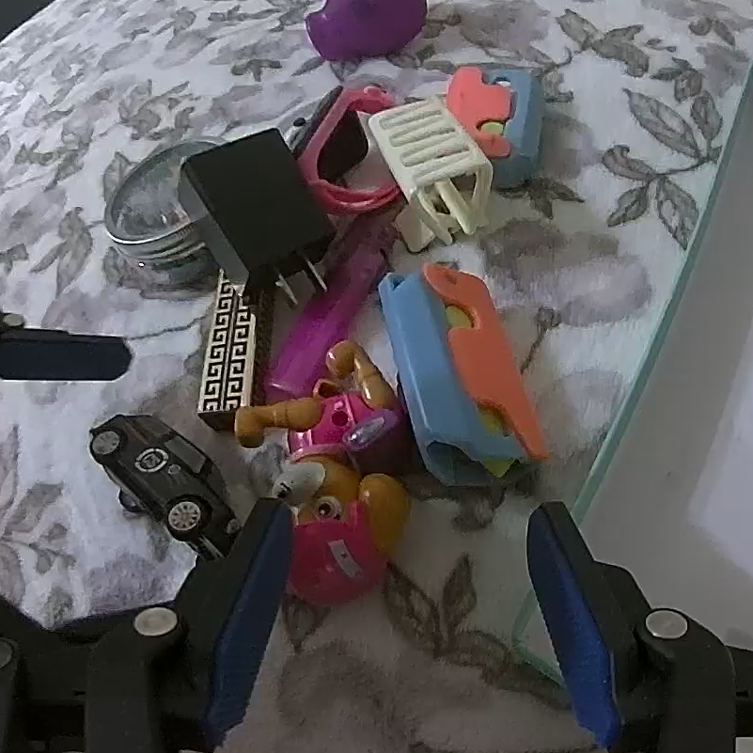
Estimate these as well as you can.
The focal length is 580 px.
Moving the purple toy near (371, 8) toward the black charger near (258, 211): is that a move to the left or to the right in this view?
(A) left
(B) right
(A)
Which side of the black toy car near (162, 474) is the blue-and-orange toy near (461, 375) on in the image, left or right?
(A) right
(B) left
(A)
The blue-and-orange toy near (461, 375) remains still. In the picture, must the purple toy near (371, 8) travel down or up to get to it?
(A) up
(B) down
(B)
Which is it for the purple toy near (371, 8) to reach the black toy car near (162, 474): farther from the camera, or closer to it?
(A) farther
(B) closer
(B)
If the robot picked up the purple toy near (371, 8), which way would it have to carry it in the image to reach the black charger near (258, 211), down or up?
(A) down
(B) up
(A)
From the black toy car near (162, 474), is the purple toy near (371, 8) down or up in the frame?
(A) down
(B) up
(B)
